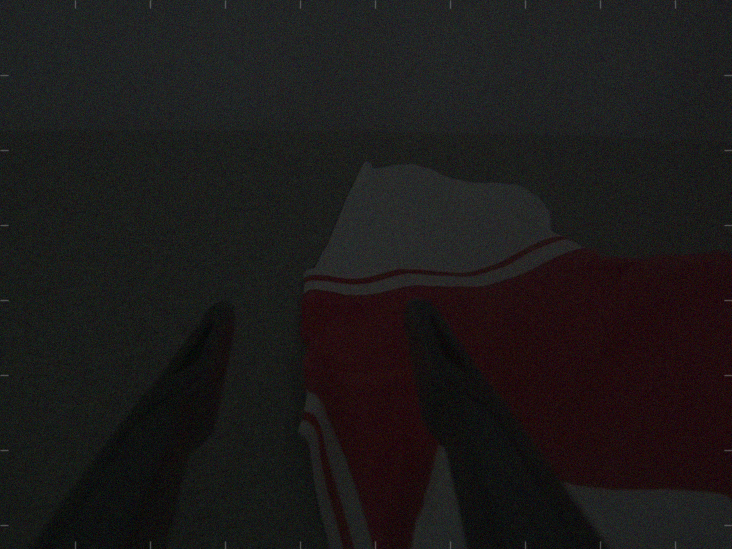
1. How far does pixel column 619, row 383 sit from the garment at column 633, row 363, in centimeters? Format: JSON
{"result_cm": 1.6}
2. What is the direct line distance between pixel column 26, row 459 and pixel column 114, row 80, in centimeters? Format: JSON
{"result_cm": 39.2}
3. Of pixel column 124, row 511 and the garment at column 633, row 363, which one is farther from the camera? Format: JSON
{"result": "garment at column 633, row 363"}
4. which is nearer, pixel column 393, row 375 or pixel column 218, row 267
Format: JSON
{"result": "pixel column 393, row 375"}
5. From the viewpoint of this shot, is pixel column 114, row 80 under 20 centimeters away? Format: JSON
{"result": false}
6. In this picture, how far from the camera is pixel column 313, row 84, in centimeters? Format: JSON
{"result_cm": 46.5}
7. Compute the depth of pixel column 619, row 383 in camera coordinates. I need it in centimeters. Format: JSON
{"result_cm": 20.2}
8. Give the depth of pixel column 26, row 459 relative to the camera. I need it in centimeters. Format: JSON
{"result_cm": 12.9}
